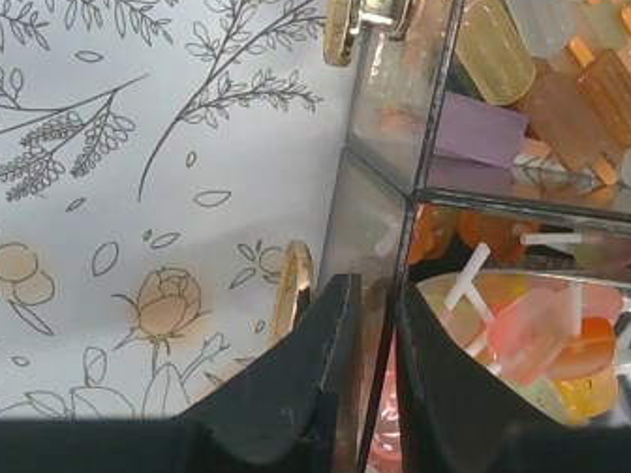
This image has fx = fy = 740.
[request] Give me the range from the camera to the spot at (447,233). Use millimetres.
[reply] Around 187 mm.
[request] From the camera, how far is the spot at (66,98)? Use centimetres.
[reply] Around 17.9 cm.
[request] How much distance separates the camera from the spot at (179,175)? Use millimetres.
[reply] That's 188 mm.
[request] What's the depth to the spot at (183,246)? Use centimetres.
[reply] It's about 19.3 cm away.
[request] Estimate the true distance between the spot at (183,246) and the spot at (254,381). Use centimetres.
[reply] They're about 10.5 cm apart.
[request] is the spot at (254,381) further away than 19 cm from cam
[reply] nope
